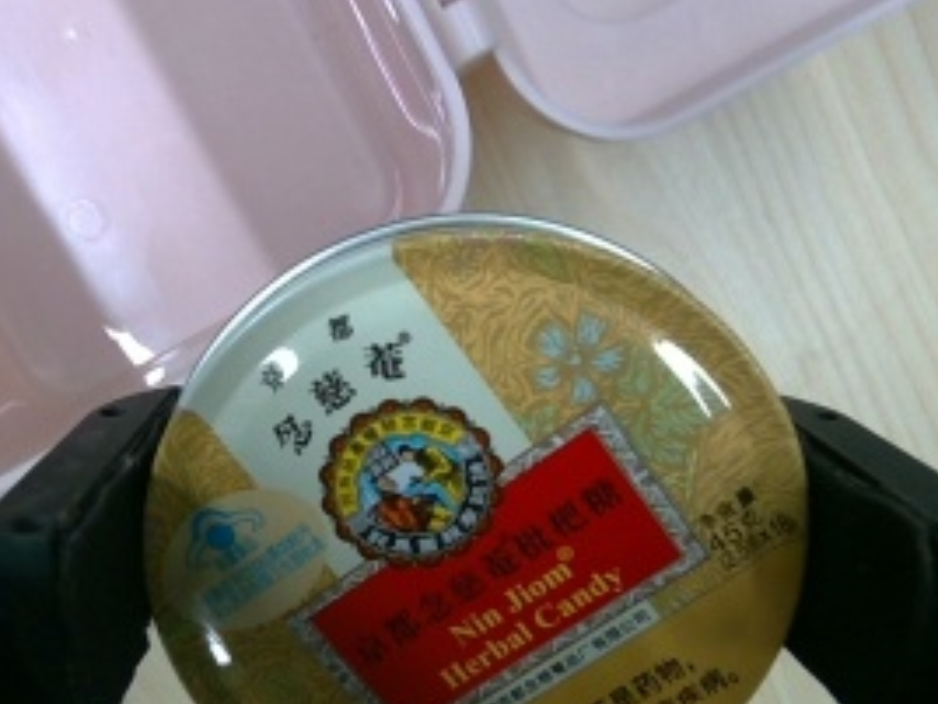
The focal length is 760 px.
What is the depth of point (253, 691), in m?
0.079
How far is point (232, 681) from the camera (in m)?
0.079
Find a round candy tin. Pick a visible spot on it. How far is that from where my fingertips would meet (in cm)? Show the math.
Where the fingertips would meet: pixel (447, 428), depth ≈ 11.2 cm
Round candy tin: pixel (477, 502), depth ≈ 7.4 cm
Ahead = object depth - fingertip depth = 7.4 - 11.2 = -3.8 cm
Right of the fingertips ≈ 0.0 cm
Down from the fingertips ≈ 0.5 cm
Straight-line distance = sqrt(ahead^2 + right^2 + down^2) = sqrt((-3.8)^2 + 0.0^2 + 0.5^2) = 3.8 cm
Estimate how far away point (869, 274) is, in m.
0.265
